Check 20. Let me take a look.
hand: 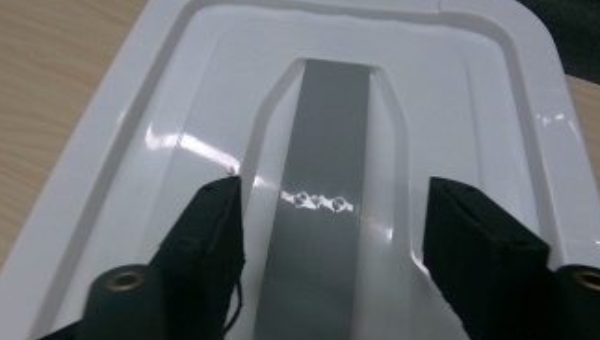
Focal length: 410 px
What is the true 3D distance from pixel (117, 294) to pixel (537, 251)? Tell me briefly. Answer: That's roughly 6.5 centimeters.
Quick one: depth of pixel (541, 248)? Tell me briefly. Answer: About 6.5 centimeters from the camera.
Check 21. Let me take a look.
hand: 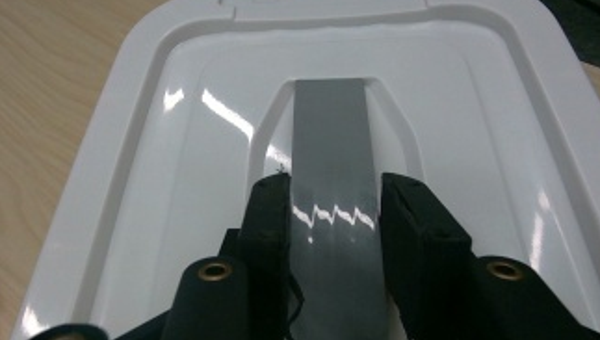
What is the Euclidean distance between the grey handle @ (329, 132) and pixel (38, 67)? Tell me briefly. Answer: Looks like 35.7 centimeters.
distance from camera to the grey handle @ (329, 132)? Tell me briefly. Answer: 11.5 centimeters or so.
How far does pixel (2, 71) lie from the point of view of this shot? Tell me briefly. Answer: Its depth is about 36.6 centimeters.
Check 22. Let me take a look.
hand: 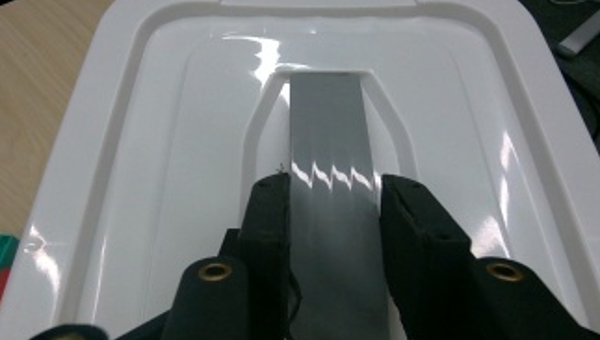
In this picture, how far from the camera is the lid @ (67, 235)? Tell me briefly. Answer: About 9.9 centimeters from the camera.
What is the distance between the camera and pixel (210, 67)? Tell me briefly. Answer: Approximately 15.8 centimeters.
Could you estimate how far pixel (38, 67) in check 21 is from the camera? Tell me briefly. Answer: 36.4 centimeters or so.
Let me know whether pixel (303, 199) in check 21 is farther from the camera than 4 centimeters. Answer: yes
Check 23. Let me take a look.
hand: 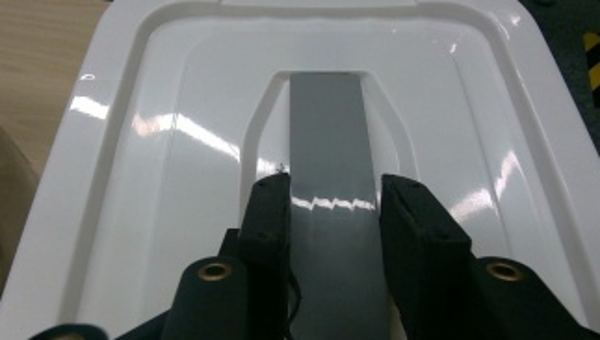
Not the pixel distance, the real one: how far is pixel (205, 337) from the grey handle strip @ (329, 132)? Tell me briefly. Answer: It comes to 7.8 centimeters.
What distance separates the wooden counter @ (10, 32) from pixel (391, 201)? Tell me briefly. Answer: Roughly 46.8 centimeters in a straight line.
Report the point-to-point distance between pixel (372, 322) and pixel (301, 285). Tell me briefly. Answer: roughly 1.7 centimeters
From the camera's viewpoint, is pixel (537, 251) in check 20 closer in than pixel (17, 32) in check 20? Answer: yes
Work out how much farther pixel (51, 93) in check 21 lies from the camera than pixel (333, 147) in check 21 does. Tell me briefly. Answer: Estimated 23.4 centimeters.
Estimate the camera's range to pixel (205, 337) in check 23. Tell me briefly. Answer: 5.4 centimeters or so.
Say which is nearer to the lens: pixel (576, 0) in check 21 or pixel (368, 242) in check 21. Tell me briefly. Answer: That would be pixel (368, 242) in check 21.
